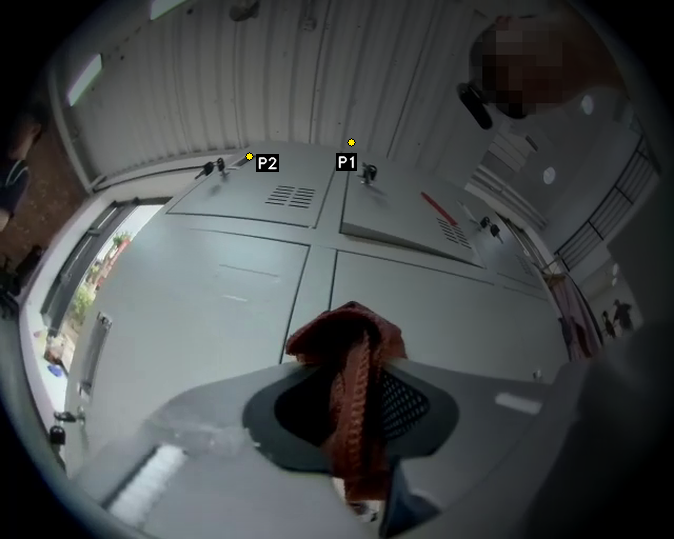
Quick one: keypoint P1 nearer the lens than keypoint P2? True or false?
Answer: false
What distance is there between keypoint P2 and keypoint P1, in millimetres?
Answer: They're about 1219 mm apart.
